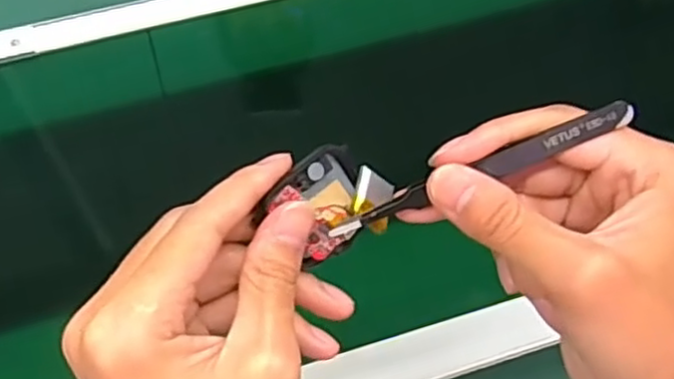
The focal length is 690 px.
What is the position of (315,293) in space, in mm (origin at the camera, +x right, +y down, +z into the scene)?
(-9, 42, 277)

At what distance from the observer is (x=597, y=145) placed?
0.26 metres

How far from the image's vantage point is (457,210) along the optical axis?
255 millimetres

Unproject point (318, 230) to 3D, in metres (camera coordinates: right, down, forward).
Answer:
(-0.007, 0.016, 0.269)

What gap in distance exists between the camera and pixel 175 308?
0.23 metres

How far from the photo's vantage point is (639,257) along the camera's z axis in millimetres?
242

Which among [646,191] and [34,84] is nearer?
[646,191]

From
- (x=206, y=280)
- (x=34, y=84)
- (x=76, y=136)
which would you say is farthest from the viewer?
(x=76, y=136)

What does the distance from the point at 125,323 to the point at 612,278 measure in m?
0.16

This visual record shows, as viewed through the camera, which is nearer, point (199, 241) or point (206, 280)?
point (199, 241)

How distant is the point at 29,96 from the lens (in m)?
0.75

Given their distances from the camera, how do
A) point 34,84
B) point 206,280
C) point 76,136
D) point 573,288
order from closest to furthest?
point 573,288
point 206,280
point 34,84
point 76,136

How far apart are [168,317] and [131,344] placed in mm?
14

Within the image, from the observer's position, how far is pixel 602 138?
0.845 ft

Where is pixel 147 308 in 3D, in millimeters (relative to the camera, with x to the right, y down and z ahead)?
(-60, 38, 220)

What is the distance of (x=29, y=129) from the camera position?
76.1 centimetres

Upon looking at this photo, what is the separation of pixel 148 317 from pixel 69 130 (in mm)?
749

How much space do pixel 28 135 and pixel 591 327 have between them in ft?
2.25

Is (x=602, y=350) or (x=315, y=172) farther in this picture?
(x=315, y=172)

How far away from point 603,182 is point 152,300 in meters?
0.17

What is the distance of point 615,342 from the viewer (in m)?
0.24

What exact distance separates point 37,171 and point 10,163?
3.8cm

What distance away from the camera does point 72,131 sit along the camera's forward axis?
905mm
